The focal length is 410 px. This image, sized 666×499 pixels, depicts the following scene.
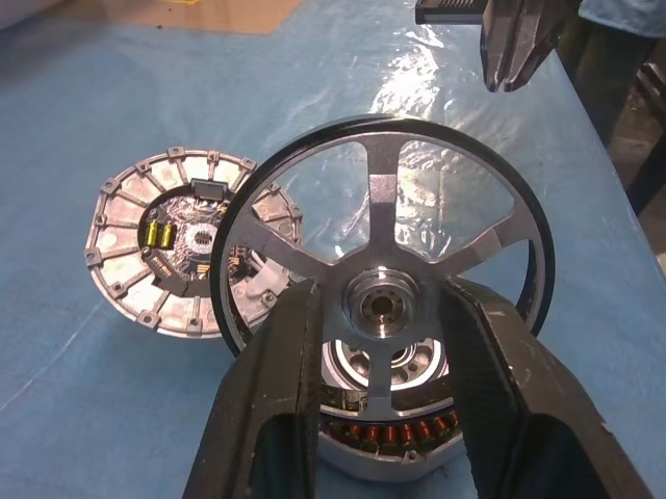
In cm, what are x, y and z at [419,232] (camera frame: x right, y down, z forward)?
(5.3, -1.3, 25.9)

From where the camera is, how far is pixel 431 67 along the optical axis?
0.462m

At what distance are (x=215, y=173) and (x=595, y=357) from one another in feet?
0.681

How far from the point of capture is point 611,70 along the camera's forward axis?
78.7cm

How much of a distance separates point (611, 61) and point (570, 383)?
0.953m

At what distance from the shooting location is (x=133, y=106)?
387 mm

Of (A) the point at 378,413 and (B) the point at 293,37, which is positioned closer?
(A) the point at 378,413

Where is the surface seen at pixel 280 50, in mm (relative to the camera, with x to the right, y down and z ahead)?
(-66, -244, 491)

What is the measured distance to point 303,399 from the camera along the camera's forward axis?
6.0 centimetres

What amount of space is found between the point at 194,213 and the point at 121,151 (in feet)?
0.643

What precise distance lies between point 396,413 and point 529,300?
0.046m

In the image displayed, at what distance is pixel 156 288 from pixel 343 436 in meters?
0.093

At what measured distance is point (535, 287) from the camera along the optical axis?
10.1cm

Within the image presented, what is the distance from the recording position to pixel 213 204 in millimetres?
190

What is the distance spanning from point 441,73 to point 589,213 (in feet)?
0.799

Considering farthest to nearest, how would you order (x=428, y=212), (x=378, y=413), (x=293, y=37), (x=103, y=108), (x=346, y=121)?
(x=293, y=37) > (x=103, y=108) > (x=428, y=212) > (x=378, y=413) > (x=346, y=121)

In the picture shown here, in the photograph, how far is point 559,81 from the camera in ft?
1.479

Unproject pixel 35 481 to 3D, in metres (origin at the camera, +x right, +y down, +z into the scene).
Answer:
(-0.121, 0.092, 0.163)

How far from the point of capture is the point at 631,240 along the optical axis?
0.892 ft

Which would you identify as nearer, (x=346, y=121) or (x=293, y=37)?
(x=346, y=121)

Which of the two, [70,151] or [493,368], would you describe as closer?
[493,368]

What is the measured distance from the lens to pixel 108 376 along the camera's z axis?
19.2 cm

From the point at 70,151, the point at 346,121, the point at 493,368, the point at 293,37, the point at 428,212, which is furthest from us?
the point at 293,37
